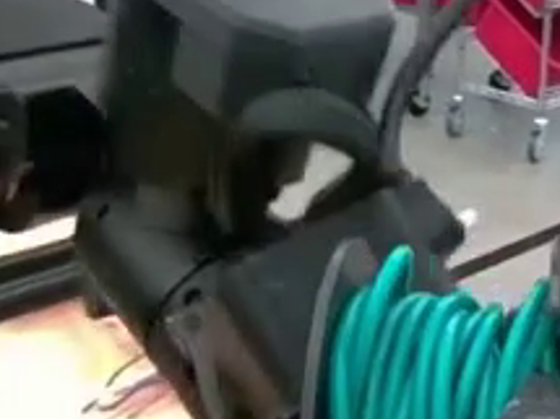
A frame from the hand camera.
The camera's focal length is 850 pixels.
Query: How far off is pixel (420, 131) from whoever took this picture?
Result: Approx. 3.586m.
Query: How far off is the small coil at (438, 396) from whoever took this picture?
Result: Approx. 0.107m.
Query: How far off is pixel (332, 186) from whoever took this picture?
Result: Approx. 0.219m.
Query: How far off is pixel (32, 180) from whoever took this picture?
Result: Approx. 0.276m.
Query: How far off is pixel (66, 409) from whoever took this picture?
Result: Approx. 0.600m.
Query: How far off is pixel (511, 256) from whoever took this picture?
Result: Approx. 2.454m.
